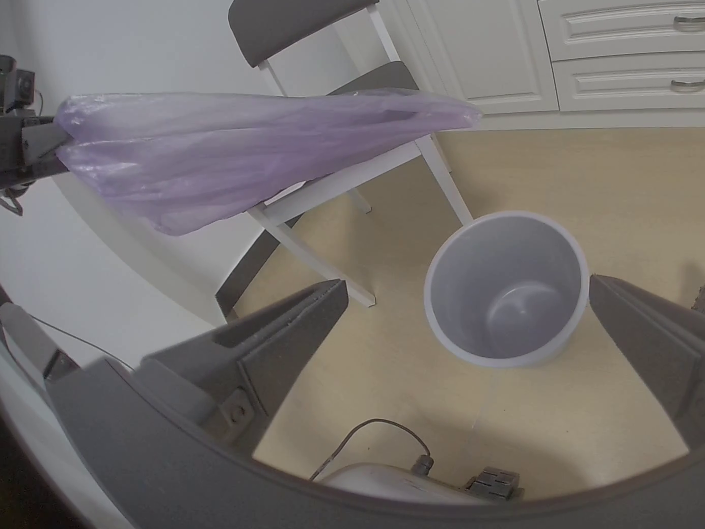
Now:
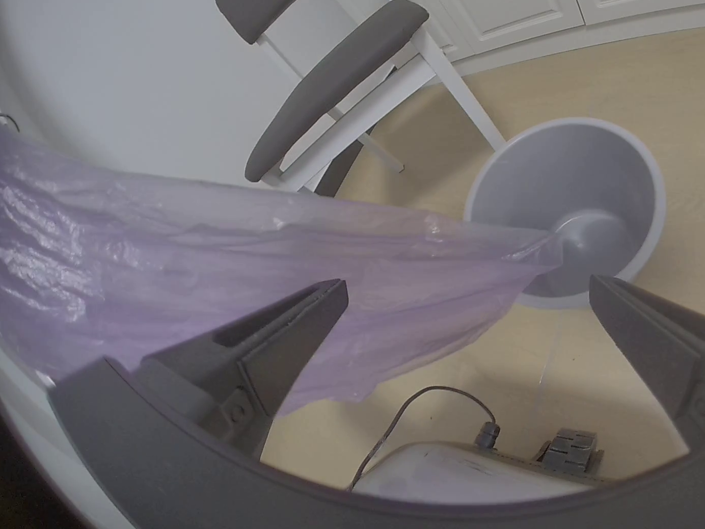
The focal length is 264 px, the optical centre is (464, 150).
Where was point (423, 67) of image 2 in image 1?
[411, 146]
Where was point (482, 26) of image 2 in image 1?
[467, 93]
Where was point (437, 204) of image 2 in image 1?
[398, 252]
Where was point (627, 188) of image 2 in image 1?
[565, 273]
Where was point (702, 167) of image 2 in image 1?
[638, 257]
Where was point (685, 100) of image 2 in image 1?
[634, 194]
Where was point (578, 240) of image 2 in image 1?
[521, 307]
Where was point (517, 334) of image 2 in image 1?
[456, 383]
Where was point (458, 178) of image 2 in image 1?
[421, 231]
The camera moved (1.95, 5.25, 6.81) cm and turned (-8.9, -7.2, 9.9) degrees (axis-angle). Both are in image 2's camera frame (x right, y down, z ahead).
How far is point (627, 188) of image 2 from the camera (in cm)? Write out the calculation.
Match in image 1: (565, 273)
Lens distortion: too large to triangulate
Depth by eye ≈ 32.2 cm
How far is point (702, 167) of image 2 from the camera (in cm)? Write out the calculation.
Match in image 1: (638, 257)
Lens distortion: too large to triangulate
Depth by eye ≈ 38.7 cm
